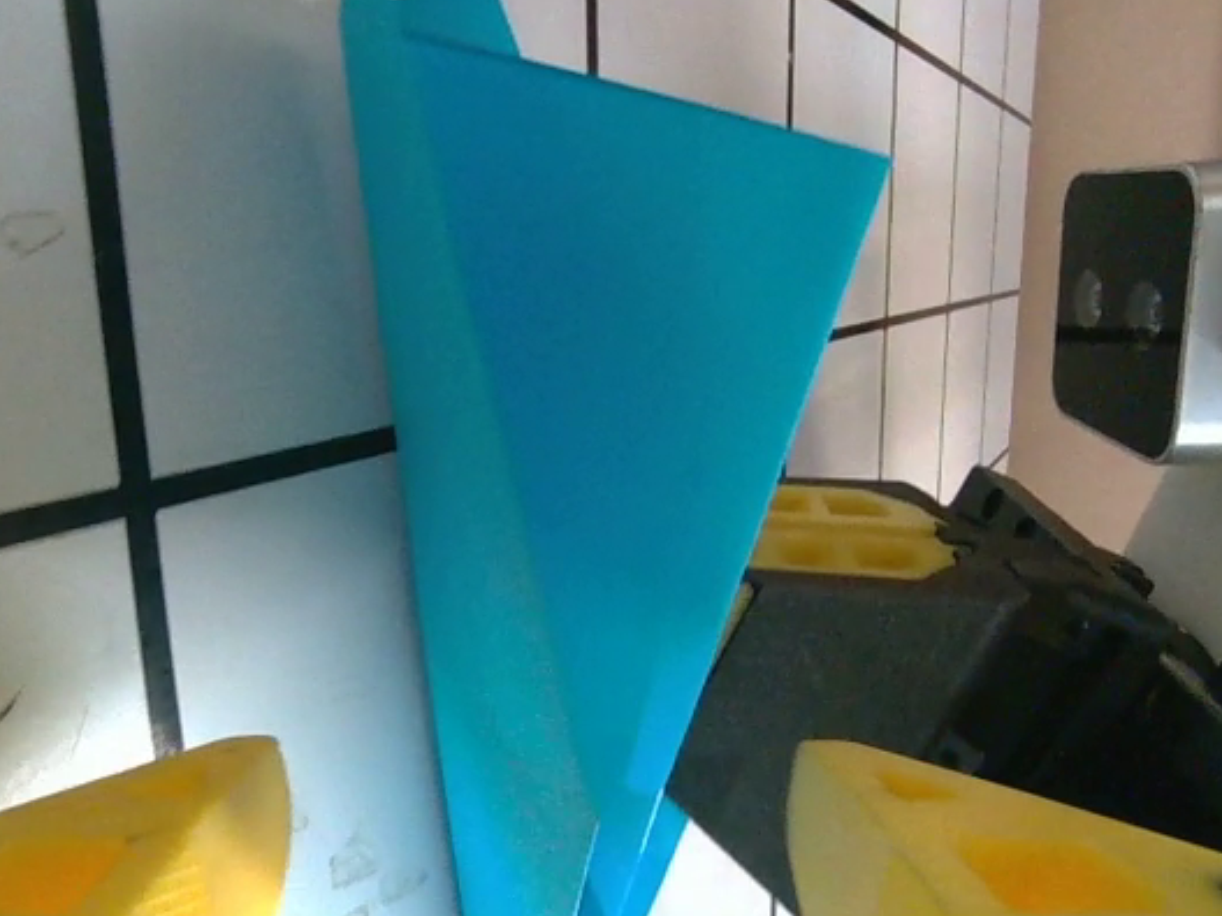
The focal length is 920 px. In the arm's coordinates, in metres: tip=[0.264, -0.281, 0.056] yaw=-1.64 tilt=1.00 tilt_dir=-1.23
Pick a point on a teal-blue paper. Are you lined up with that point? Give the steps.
Teal-blue paper: pixel (611, 260)
Going straight down, the gripper lands at: (243, 685)
Offset right in the picture: about 0.021 m
Offset up in the picture: about 0.055 m
Picture right, in the arm's axes = (cos(yaw), sin(yaw)) = (cos(-1.64), sin(-1.64)) = (-0.069, -0.998)
Picture up, in the arm's axes = (-sin(yaw), cos(yaw)) = (0.998, -0.069)
Move = offset right * picture right + offset up * picture up = 0.021 * (-0.069, -0.998) + 0.055 * (0.998, -0.069) = (0.053, -0.025) m
New position = tip + move = (0.264, -0.281) + (0.053, -0.025) = (0.317, -0.306) m
Distance to move = sqrt(0.053^2 + (-0.025)^2) = 0.059 m
Lined up (within 0.02 m)? 0.059 >= 0.02, so no
